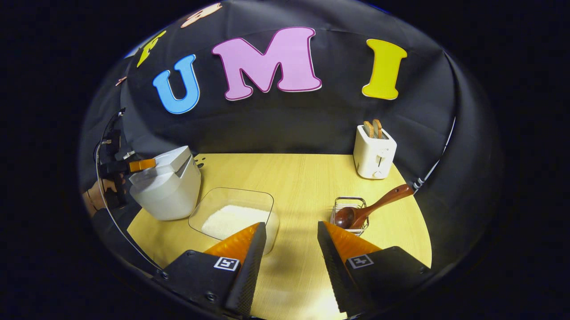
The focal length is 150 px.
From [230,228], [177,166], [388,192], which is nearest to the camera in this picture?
[388,192]

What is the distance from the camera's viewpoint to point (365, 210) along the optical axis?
24.6cm

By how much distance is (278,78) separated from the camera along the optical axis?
0.408m

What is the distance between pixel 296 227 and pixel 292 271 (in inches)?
5.55

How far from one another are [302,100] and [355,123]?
0.249 metres

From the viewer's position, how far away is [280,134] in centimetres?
61.4

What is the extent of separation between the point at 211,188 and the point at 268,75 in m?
0.541

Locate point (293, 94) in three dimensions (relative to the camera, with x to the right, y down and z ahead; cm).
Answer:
(3.0, -28.5, 46.0)

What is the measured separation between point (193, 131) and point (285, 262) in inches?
29.46

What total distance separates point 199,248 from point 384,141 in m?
0.693

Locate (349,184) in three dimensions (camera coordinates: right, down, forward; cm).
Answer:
(22.8, 8.0, 46.9)

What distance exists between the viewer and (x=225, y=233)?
308 mm

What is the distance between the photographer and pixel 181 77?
35.9 centimetres

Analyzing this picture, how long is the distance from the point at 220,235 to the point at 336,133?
1.964 ft

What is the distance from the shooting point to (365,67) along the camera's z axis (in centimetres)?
32.2

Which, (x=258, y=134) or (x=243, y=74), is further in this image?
(x=258, y=134)

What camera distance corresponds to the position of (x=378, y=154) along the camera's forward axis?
0.397 meters

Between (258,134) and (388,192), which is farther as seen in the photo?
(258,134)

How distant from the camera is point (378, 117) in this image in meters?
0.485

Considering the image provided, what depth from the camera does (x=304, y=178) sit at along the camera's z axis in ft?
1.744

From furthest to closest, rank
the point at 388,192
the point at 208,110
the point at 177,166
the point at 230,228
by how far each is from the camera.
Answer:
the point at 208,110 → the point at 177,166 → the point at 230,228 → the point at 388,192

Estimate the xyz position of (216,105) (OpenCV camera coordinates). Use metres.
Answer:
(-0.286, -0.277, 0.495)

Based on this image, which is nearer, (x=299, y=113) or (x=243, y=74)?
(x=243, y=74)
